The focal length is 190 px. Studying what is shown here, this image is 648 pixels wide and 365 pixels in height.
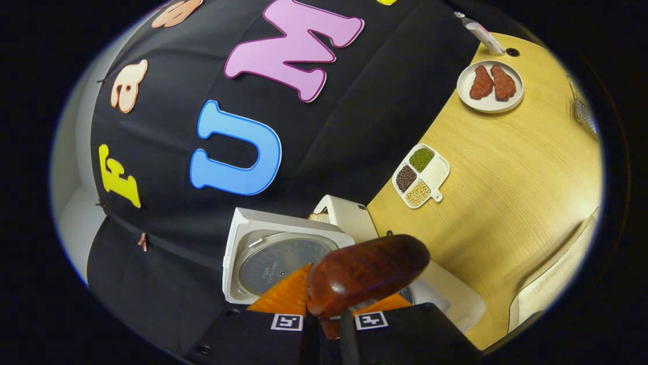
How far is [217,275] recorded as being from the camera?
71.8 cm

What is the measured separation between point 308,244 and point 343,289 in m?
0.231

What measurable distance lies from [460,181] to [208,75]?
2.455ft

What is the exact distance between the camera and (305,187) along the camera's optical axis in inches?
24.90

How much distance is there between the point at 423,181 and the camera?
44.1cm

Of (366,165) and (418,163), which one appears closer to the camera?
(418,163)

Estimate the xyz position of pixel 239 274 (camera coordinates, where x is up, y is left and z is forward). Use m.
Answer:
(-0.169, 0.137, 0.245)

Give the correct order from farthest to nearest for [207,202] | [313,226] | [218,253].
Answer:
[218,253], [207,202], [313,226]

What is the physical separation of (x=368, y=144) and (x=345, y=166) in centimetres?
11.5

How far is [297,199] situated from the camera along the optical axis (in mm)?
650

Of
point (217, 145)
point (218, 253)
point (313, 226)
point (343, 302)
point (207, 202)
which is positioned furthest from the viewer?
point (218, 253)

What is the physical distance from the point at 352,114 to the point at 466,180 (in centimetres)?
37.8

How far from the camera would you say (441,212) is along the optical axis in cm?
37.3

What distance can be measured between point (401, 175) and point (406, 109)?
249mm

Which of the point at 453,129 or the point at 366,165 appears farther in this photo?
the point at 366,165

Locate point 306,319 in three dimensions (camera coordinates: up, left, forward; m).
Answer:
(-0.075, 0.009, 0.066)

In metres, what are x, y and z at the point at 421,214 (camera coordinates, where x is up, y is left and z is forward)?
(-0.093, -0.251, 0.426)

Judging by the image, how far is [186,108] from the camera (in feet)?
1.356

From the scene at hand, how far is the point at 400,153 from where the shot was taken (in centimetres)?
61.2

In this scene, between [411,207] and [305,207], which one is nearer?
[411,207]

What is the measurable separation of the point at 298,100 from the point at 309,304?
521 millimetres

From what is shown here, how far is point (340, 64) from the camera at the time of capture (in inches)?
16.75

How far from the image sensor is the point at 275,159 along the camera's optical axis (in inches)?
21.95
